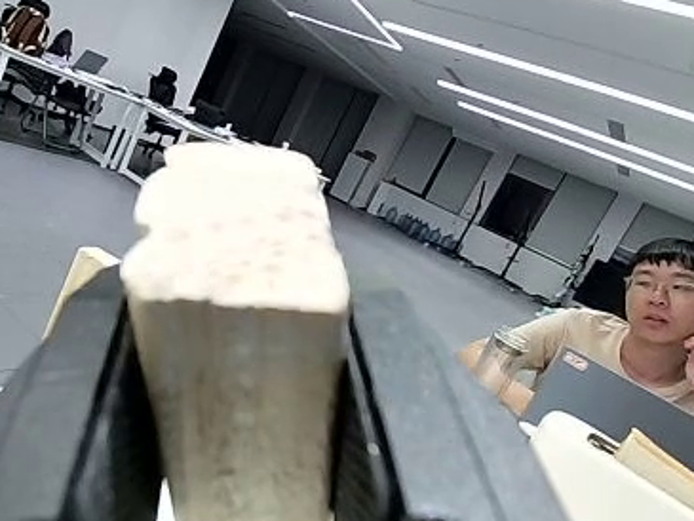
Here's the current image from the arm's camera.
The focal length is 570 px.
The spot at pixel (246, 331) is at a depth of 6 centimetres.
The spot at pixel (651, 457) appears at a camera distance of 75 centimetres.
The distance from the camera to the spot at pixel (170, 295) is 6 centimetres.
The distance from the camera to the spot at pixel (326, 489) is 8 centimetres.
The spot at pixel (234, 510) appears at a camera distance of 8 centimetres.
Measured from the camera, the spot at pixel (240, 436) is 7 centimetres away.
